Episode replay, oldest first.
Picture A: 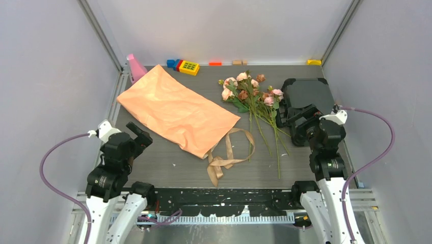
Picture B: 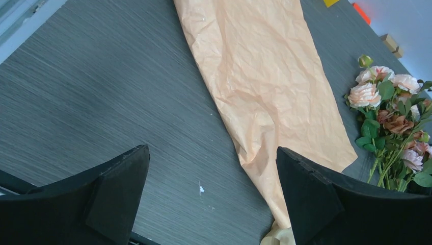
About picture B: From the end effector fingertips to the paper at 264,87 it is 31 centimeters.
